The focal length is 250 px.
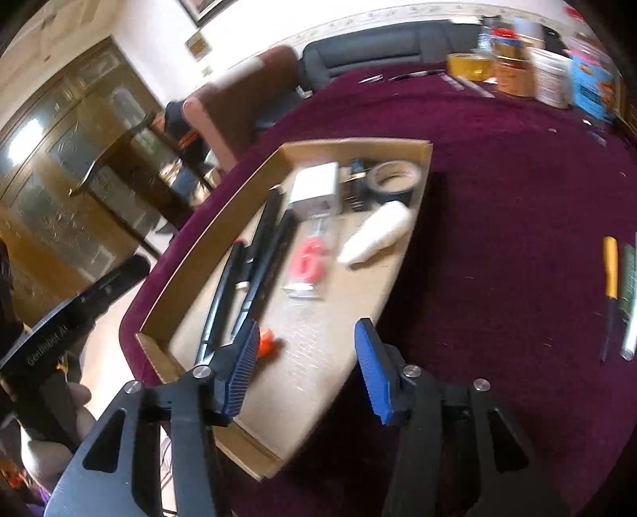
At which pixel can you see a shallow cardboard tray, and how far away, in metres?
[223,239], 0.279 metres

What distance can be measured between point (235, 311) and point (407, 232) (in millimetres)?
162

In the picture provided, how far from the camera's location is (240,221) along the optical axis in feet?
0.955

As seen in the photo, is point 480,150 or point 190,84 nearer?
point 480,150

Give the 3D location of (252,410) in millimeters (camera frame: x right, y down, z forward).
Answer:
(-41, 113, 157)

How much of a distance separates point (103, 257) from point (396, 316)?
2.948 meters

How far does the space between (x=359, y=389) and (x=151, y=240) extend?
8.897ft

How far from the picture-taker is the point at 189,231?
0.347 m

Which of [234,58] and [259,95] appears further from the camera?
[234,58]

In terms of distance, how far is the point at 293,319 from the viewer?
0.622 feet

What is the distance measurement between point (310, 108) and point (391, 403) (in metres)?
0.547

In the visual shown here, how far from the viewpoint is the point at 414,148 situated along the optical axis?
8.10 inches

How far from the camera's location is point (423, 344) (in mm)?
141

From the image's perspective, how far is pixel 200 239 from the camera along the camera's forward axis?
258mm

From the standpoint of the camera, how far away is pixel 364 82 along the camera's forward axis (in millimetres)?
462

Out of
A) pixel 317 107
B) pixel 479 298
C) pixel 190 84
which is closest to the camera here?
pixel 479 298

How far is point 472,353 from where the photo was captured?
0.400ft

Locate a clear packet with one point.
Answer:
[309, 259]

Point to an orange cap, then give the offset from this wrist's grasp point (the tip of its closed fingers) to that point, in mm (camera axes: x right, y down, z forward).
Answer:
[268,345], offset (-30, 28, 49)

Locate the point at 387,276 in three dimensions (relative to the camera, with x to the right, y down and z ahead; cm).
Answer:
(6.1, 1.2, 17.9)
